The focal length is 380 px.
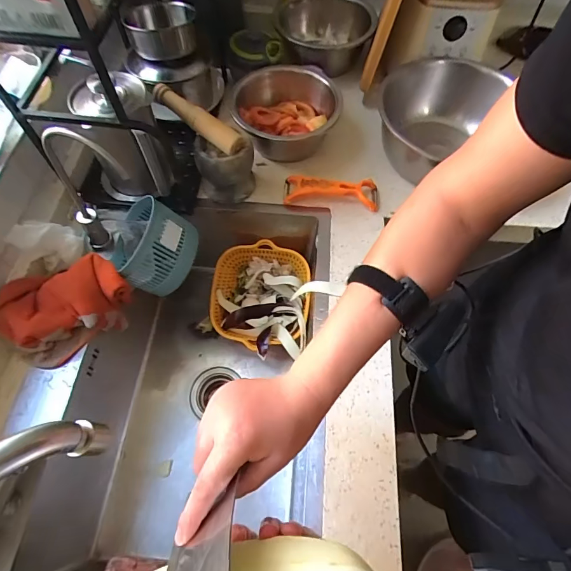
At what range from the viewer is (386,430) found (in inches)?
20.94

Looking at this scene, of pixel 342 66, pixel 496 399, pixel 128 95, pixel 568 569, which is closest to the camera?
pixel 568 569

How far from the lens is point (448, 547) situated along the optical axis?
0.874 meters

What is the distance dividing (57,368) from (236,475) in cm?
41.1

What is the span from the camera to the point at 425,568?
857mm

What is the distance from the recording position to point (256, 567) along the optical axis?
10.98 inches

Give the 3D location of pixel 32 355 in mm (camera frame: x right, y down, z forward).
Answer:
(-376, 103, 560)

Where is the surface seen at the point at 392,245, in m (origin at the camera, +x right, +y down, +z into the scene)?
(0.102, -0.038, 0.360)

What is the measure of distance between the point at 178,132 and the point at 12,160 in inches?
11.93

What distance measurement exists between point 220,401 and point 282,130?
0.595 m

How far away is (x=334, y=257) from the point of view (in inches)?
26.40

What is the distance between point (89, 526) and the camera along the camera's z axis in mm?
637

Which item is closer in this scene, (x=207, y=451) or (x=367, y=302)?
(x=207, y=451)

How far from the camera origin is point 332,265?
2.174 feet

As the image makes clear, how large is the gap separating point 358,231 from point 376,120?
0.326 m

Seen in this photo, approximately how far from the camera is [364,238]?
0.679 m

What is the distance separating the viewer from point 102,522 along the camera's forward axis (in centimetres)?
65.0

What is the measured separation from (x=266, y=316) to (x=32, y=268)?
1.377ft

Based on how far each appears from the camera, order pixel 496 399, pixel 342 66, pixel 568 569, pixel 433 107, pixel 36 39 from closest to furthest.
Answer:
pixel 568 569 < pixel 496 399 < pixel 36 39 < pixel 433 107 < pixel 342 66

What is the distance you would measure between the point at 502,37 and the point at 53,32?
0.935m

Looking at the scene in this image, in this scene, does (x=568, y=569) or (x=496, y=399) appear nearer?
(x=568, y=569)

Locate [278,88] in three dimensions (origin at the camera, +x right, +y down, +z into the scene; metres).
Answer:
(-0.015, -0.409, 0.782)

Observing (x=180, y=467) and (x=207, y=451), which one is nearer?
(x=207, y=451)
